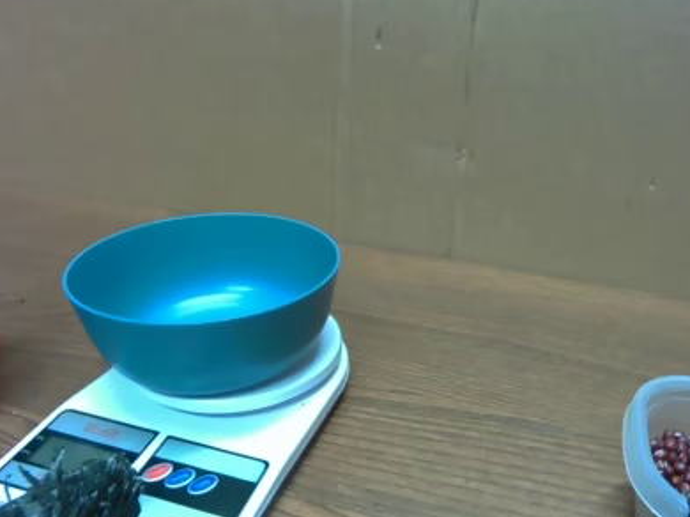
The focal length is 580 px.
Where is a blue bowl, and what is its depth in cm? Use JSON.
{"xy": [200, 291], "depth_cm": 44.5}
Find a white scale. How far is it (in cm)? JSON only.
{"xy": [213, 448], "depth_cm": 33.0}
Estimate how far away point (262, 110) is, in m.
0.663
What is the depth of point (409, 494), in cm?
33.5
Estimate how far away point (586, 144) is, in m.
0.571
